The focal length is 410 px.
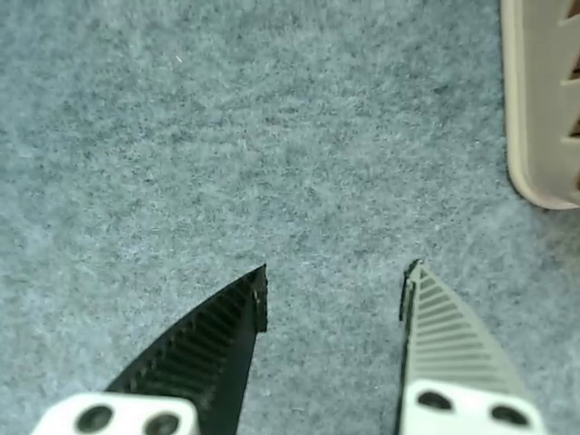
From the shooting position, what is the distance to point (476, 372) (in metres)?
0.087

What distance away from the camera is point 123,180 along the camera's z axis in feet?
0.495

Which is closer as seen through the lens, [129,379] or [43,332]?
[129,379]

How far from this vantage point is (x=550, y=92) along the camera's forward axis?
118mm

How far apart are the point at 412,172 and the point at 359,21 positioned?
0.177ft

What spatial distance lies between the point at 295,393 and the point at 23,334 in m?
0.112

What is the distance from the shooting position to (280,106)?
0.143 m

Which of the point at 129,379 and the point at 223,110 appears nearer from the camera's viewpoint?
the point at 129,379

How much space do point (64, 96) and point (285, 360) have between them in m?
0.127

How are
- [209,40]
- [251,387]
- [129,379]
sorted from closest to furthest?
[129,379] → [209,40] → [251,387]

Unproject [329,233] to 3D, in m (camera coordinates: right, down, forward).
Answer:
(0.015, 0.006, 0.151)

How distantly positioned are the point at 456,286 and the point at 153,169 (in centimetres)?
12.0

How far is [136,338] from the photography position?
0.162 m

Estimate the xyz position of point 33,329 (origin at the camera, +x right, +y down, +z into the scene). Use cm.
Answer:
(-10.3, 4.5, 16.4)

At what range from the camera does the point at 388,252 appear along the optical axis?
0.151m

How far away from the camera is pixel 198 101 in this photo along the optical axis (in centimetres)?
14.4

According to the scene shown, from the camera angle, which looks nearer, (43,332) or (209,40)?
(209,40)

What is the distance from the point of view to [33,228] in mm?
156

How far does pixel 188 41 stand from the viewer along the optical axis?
140 mm

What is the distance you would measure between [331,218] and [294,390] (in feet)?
0.230

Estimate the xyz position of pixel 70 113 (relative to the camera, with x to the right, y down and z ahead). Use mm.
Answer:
(-79, -37, 147)

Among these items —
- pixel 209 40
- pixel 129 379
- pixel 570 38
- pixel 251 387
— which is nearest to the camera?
pixel 129 379
